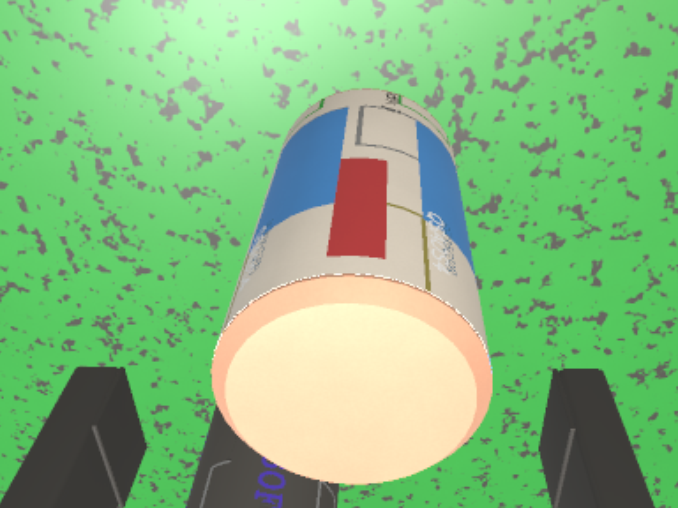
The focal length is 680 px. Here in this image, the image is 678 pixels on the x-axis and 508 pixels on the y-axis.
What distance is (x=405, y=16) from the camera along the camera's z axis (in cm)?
22.6

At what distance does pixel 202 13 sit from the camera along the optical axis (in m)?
0.230

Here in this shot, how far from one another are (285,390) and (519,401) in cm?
19.6

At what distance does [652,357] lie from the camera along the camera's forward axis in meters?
0.300

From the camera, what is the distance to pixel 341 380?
0.152m

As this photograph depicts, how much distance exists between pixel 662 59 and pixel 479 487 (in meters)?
0.235

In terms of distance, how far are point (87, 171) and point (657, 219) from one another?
0.734 feet

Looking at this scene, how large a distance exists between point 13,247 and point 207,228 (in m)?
0.083

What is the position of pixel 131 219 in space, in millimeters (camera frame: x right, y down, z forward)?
(-83, -14, 278)

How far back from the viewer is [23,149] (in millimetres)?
263

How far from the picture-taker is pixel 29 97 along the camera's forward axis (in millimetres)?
252

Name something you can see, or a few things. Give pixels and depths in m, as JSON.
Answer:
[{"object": "can", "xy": [357, 300], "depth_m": 0.140}]

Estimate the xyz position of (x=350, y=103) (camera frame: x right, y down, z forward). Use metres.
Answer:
(0.004, -0.050, 0.225)

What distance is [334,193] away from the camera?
17.3cm

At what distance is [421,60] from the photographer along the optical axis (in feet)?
0.766
